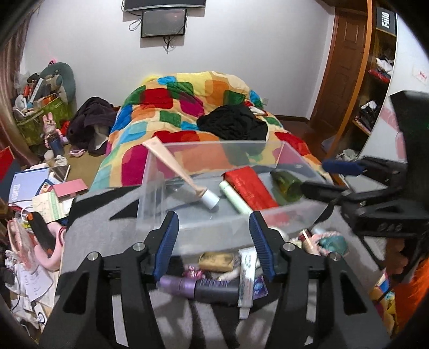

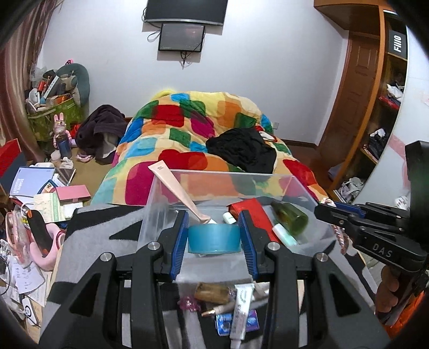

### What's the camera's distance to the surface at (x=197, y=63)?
133.7 cm

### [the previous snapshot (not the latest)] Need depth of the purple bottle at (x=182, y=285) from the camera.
14.0 cm

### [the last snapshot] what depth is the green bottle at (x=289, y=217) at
24.5 cm

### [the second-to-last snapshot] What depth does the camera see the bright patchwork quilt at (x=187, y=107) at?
74.2 cm

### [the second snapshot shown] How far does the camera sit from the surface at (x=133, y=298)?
4.2 cm

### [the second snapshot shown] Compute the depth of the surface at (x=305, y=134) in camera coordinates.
213.0 cm

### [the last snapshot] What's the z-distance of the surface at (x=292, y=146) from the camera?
216.1 cm

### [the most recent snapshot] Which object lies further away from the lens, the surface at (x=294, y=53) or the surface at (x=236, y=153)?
the surface at (x=294, y=53)

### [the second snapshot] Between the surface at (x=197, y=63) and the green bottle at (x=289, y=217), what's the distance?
159.9 cm

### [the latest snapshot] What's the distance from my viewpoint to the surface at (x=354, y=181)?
118.6 cm

